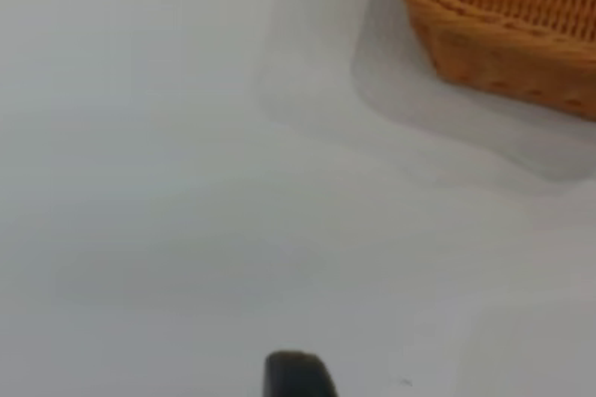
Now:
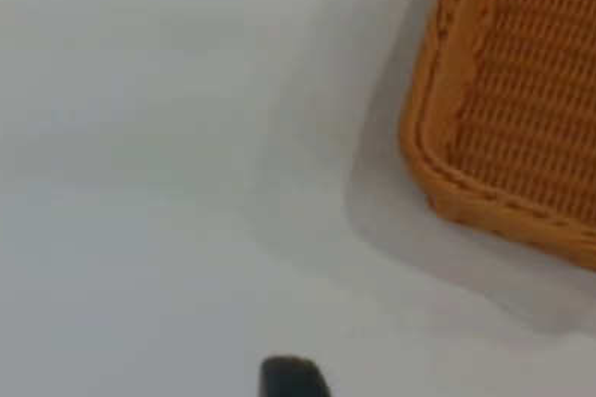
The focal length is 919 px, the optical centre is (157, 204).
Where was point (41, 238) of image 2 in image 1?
[55, 122]
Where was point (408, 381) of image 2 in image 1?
[424, 231]
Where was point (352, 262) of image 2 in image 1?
[362, 128]
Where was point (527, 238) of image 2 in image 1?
[532, 82]
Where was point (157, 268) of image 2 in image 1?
[169, 144]
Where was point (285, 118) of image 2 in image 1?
[287, 4]
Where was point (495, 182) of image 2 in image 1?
[498, 44]
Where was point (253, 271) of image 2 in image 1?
[264, 141]
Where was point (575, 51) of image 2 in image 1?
out of view
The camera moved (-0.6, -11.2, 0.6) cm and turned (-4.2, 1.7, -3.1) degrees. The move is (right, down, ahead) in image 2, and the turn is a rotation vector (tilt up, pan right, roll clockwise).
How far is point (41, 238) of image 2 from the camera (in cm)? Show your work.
Same point in image 1: (55, 122)
Lens distortion: small
Corrected for the turn = (55, 122) rotated by (4.2, -1.7, 3.1) degrees = (33, 47)
Disparity in y = 47 − 238 = -191 px
Pixels from centre = 47 − 204 = -157 px
Depth = (focal length × move down − pixels from centre × move ahead) ÷ disparity = (919 × (-11.2) − (-157) × 0.6) ÷ (-191) = (-10292.8 − (-94.2)) ÷ (-191) = -10198.6 ÷ (-191) = 53.4 cm
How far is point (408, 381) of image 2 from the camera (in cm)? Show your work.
Same point in image 1: (424, 231)
Lens distortion: small
Corrected for the turn = (424, 231) rotated by (4.2, -1.7, 3.1) degrees = (395, 177)
Disparity in y = 177 − 381 = -204 px
Pixels from centre = 177 − 204 = -27 px
Depth = (focal length × move down − pixels from centre × move ahead) ÷ disparity = (919 × (-11.2) − (-27) × 0.6) ÷ (-204) = (-10292.8 − (-16.2)) ÷ (-204) = -10276.6 ÷ (-204) = 50.4 cm
